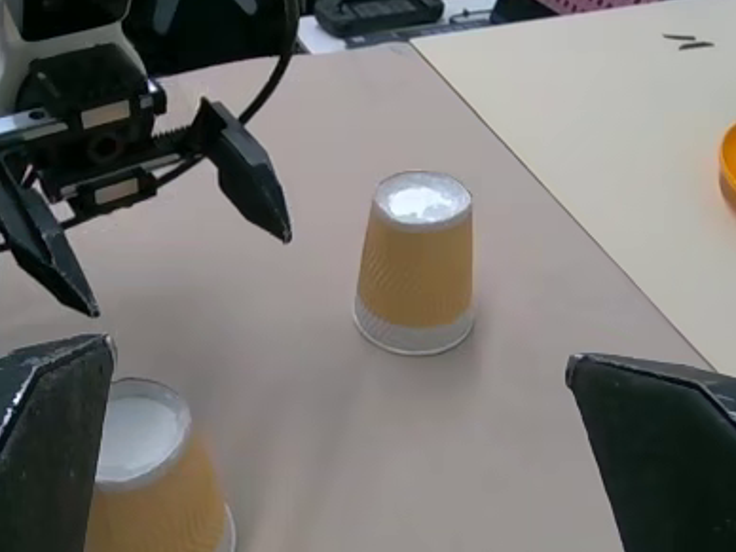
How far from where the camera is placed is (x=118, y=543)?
0.909ft

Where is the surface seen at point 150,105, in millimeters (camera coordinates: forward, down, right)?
(308, -71, -90)

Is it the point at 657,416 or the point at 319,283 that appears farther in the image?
the point at 319,283

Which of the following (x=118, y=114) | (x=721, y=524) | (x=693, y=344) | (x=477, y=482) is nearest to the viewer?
(x=721, y=524)

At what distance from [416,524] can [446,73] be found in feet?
1.600

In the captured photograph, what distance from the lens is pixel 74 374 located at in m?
0.082

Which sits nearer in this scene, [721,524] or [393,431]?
[721,524]

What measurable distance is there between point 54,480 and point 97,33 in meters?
0.254

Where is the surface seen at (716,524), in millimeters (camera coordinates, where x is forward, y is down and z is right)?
(75, 24, 34)

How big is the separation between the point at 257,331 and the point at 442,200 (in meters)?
0.130

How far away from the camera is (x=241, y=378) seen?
405 millimetres

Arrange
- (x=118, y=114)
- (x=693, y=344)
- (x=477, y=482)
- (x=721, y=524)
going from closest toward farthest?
(x=721, y=524)
(x=118, y=114)
(x=477, y=482)
(x=693, y=344)

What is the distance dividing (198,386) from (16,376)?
1.099 ft

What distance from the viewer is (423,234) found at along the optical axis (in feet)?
1.262

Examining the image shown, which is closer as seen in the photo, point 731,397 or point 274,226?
point 731,397

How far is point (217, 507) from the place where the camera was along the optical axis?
307 millimetres

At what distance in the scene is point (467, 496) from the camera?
1.166ft

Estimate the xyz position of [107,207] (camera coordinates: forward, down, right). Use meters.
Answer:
(0.330, -0.031, -0.117)

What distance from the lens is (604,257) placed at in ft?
1.654

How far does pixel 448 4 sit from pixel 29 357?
129.2 cm

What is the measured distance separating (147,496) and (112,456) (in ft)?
0.064

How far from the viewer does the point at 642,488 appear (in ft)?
0.294

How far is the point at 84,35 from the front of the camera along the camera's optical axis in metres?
0.286
